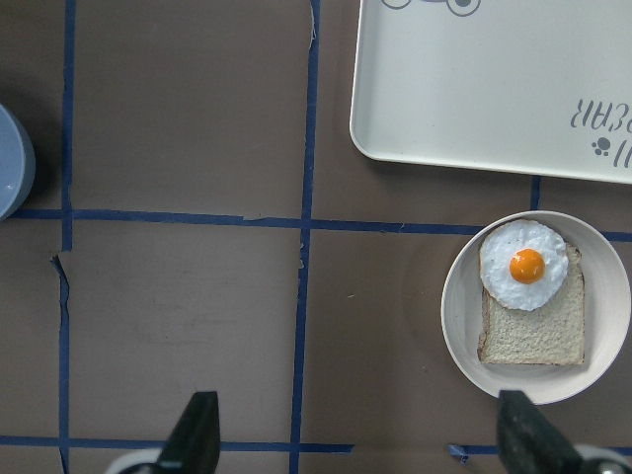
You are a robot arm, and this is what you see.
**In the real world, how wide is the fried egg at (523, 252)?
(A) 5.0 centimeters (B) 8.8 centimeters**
B

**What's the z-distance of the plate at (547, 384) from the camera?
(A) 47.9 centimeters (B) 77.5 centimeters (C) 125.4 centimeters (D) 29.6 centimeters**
A

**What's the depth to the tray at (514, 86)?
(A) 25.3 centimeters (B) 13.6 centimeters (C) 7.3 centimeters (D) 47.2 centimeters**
D

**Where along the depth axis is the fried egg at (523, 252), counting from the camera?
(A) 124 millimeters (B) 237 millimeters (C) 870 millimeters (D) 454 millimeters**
D

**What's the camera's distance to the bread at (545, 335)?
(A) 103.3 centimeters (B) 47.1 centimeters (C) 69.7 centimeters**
B

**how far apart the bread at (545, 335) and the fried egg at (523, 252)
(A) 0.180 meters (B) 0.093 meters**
B

